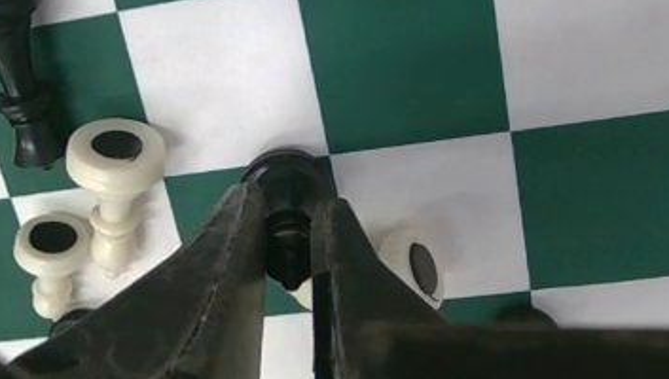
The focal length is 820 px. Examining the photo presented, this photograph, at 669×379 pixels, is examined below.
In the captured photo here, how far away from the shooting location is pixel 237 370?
93mm

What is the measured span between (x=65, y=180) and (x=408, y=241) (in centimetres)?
7.6

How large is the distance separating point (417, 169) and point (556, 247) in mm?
33

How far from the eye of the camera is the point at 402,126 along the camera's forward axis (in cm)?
16.4

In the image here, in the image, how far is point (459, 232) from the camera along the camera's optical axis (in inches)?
6.81

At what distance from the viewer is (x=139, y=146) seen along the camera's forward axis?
6.53 inches

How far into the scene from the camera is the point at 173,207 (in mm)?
179

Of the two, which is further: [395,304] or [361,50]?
[361,50]

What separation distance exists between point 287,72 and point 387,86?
0.02m

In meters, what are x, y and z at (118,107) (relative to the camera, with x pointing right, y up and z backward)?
(-0.046, 0.018, -0.170)

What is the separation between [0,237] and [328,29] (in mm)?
92

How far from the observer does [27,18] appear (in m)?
0.15

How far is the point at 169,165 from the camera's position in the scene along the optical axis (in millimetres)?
175

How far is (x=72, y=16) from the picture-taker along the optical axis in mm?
163

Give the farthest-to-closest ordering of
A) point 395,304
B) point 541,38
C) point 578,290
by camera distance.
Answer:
1. point 578,290
2. point 541,38
3. point 395,304

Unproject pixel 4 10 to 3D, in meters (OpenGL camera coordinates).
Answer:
(-0.062, 0.034, -0.150)

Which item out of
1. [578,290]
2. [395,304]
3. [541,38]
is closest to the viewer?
[395,304]

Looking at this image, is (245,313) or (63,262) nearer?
(245,313)

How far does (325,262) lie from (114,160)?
0.228ft

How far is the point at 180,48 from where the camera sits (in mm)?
163

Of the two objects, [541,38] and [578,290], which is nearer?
[541,38]

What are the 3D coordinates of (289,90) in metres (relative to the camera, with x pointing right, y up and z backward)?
(-0.009, 0.020, -0.164)

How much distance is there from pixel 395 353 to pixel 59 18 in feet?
0.48
